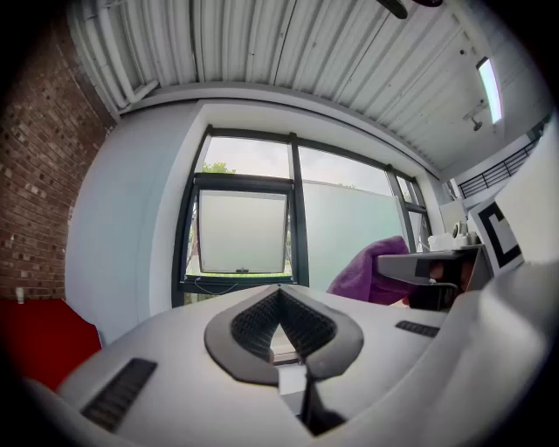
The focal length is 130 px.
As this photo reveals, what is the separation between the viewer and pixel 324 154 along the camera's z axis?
4.638 ft

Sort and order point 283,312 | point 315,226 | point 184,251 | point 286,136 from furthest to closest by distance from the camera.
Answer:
point 286,136 → point 315,226 → point 184,251 → point 283,312

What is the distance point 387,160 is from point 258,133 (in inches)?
74.70

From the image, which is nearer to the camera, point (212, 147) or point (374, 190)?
point (212, 147)

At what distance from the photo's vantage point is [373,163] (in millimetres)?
1584

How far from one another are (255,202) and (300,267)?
0.648 m

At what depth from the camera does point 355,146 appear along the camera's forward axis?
1395 mm

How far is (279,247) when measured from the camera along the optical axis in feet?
3.941

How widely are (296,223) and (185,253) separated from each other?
817 mm

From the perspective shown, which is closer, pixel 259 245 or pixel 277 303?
pixel 277 303

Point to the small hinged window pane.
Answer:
(243, 231)

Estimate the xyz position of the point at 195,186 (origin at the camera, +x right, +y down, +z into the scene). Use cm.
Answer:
(-64.8, -27.8, 90.8)

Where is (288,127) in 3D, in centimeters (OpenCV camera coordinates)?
(10.4, -98.5, 120.3)

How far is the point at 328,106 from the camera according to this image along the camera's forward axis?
1032 millimetres

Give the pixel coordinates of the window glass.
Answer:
(345, 241)

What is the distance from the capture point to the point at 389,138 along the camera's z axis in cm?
126.3

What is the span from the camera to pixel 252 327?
0.071 m

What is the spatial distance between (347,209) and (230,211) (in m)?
1.114

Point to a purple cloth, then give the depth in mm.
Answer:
(371, 271), 144 mm

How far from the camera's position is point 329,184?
127.3 cm
